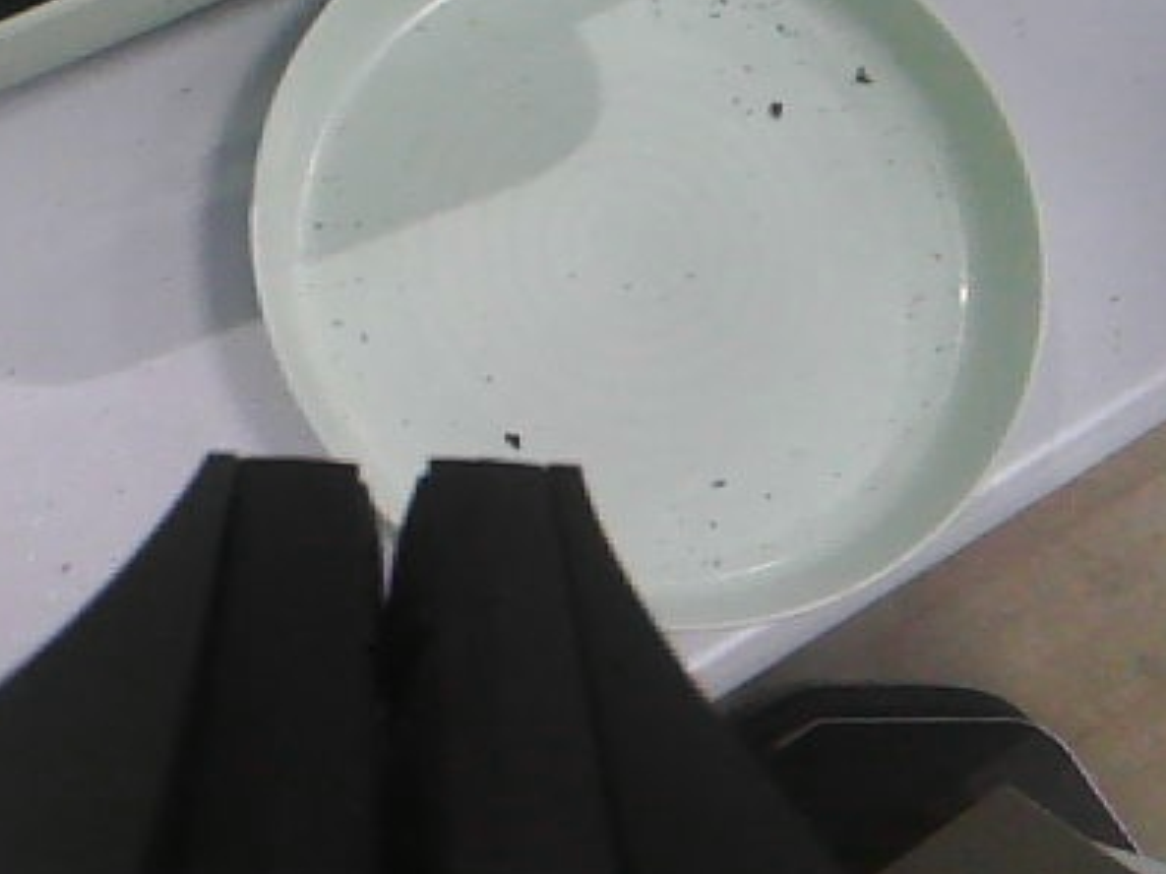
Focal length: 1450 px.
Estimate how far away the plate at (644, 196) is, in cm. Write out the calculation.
Physical size ≈ 18.8 cm
Edge pixels: (277, 89), (1026, 389)
Size in the image = √((1026 − 277)² + (389 − 89)²) = 807 px
Depth = focal length × physical size / size in the image = 1450 × 18.8 / 807 = 33.8 cm
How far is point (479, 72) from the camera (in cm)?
37.1
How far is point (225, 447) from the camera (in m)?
0.341
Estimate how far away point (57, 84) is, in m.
0.366
